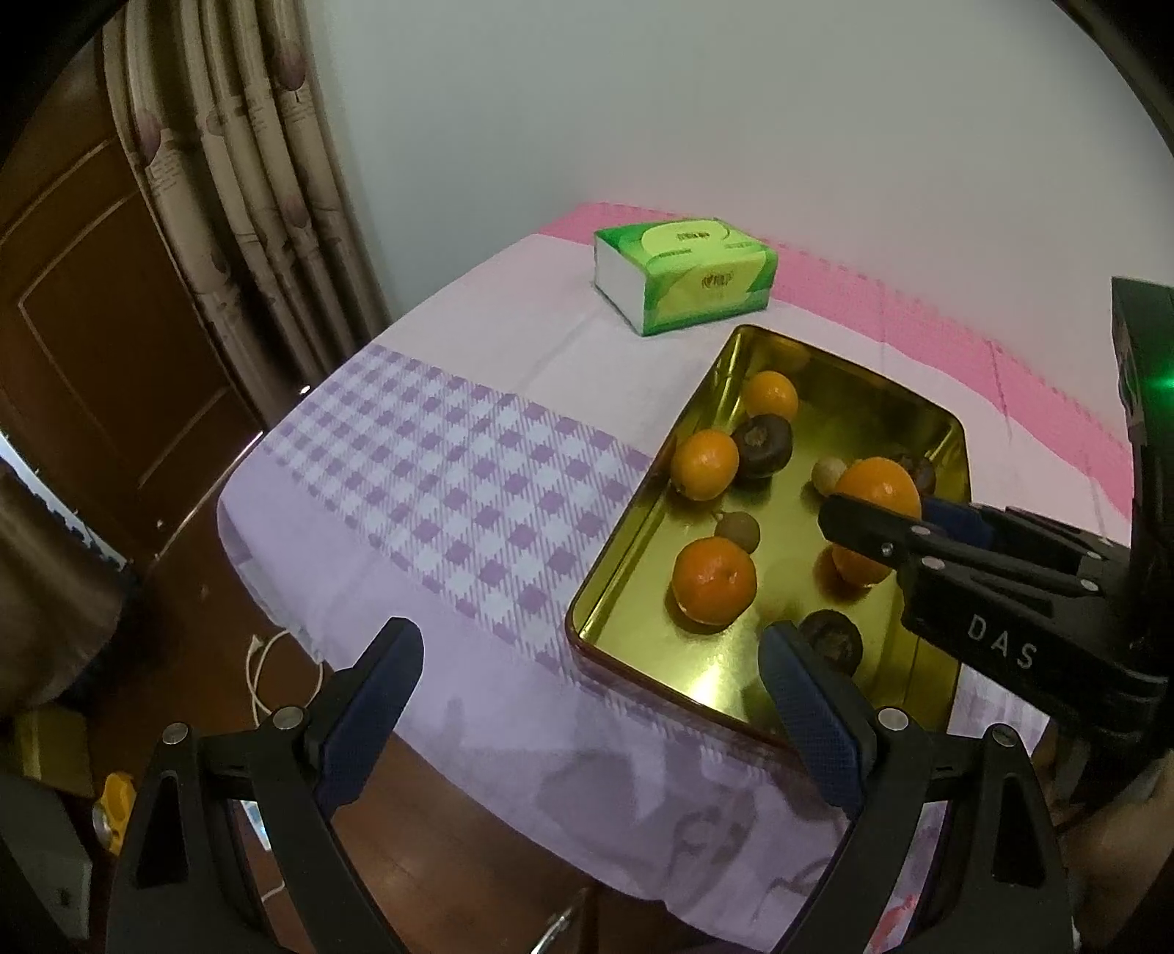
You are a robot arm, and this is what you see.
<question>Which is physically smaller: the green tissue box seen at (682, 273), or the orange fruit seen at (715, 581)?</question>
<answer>The orange fruit.</answer>
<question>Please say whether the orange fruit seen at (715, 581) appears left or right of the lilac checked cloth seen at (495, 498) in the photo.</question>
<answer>Right.</answer>
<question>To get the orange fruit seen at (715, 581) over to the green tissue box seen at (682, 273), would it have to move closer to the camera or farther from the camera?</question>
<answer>Farther.</answer>
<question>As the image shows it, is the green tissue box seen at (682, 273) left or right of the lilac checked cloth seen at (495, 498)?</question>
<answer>Right.</answer>
